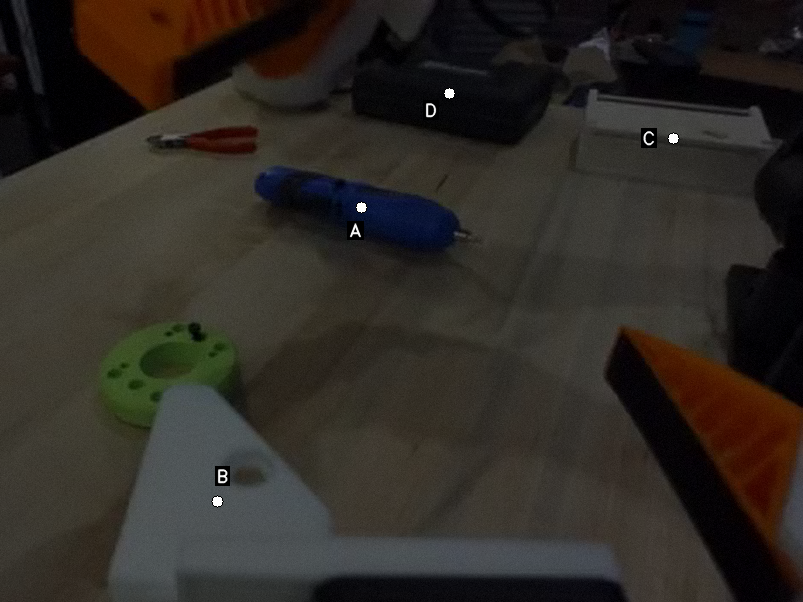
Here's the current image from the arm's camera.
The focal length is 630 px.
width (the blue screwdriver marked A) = 5cm.
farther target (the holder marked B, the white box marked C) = The white box.
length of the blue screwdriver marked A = 22cm.
